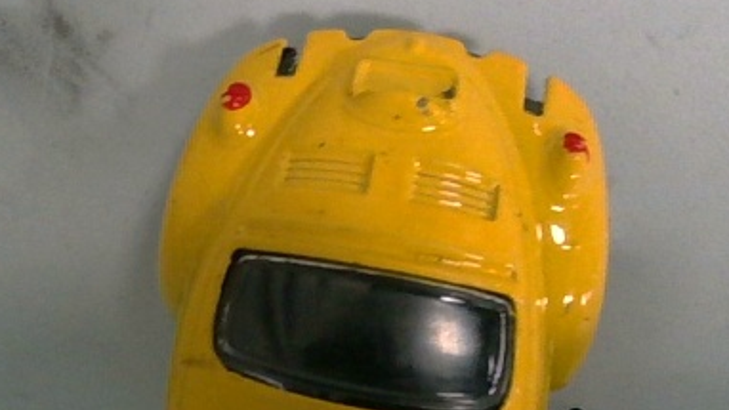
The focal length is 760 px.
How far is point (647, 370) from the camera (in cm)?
10.2
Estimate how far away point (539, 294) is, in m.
0.072
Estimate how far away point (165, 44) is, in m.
0.094
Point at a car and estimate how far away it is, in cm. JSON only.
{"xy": [386, 239], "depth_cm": 6.8}
